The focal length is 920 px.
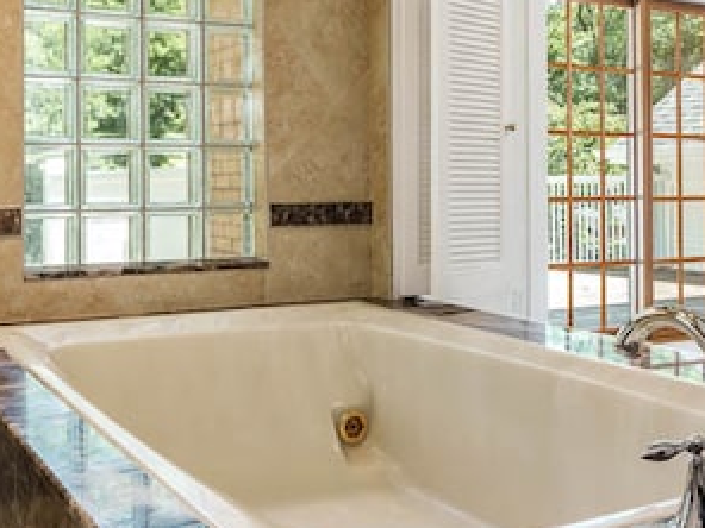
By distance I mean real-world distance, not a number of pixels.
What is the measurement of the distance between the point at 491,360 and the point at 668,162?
132 inches

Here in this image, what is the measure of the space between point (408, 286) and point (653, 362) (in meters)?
1.20

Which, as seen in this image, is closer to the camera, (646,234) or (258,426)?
(258,426)

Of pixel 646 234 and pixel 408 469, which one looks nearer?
pixel 408 469

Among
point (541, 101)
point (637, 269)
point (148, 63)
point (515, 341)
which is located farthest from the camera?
point (637, 269)

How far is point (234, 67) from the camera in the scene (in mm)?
3052

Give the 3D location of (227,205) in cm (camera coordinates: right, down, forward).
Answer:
(-42, -20, 305)

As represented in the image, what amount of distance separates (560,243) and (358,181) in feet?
6.18

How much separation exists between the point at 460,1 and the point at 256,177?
966mm

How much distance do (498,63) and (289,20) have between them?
87 cm

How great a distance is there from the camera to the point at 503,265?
3485 millimetres

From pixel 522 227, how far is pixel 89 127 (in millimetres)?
1948

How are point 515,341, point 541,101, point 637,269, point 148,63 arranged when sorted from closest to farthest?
point 515,341 < point 148,63 < point 541,101 < point 637,269

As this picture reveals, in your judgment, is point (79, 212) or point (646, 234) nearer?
point (79, 212)

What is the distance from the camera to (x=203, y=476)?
2.47m

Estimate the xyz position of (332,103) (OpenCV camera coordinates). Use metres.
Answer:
(-0.07, -0.56, 3.14)

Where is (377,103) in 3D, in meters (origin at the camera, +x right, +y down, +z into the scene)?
(0.09, -0.56, 3.18)

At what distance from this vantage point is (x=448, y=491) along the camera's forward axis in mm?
2394

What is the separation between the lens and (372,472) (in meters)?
2.58

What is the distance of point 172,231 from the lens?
9.72 ft

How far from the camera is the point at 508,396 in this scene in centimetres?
223

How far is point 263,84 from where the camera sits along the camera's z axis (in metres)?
2.99

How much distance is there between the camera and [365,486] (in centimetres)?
256
